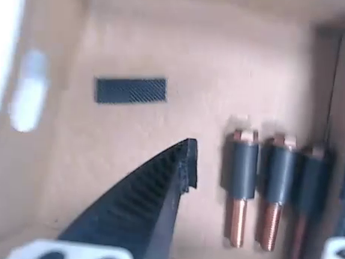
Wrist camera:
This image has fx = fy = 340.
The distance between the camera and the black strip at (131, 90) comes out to 244 mm.
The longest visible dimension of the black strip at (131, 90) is 51 mm.
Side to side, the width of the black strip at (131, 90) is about 18 mm.
